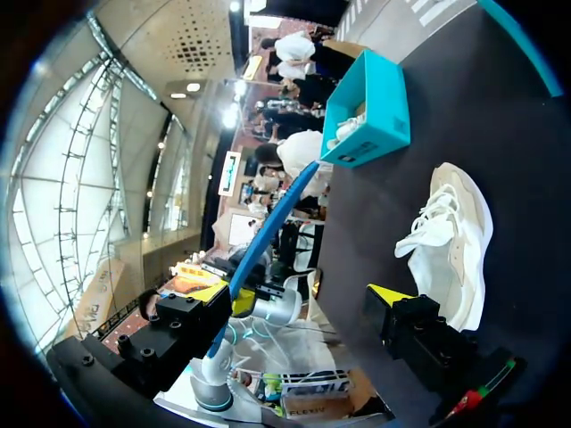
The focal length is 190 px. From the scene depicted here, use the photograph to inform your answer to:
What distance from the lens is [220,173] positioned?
232.84 inches

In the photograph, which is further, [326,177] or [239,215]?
[239,215]

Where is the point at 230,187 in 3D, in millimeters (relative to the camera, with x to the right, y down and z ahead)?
(-2242, -1052, 5922)

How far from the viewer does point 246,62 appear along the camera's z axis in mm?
4051

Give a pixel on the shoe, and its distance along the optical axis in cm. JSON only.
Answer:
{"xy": [451, 232], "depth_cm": 17.4}

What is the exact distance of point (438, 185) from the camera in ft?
0.78

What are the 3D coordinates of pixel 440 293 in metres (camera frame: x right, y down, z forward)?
(0.225, 0.118, 0.216)

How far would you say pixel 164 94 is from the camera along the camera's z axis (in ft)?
12.19

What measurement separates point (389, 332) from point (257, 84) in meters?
6.38

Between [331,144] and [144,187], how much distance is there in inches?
221.34

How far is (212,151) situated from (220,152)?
0.31 metres

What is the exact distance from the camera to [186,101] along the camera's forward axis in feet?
14.16

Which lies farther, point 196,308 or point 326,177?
point 326,177

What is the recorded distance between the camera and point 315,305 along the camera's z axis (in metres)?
1.40

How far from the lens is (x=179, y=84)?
3.71 metres

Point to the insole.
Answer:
(268, 232)

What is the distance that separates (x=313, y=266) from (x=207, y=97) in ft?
19.71

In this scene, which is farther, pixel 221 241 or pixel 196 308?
pixel 221 241

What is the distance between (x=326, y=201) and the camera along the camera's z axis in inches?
102.49
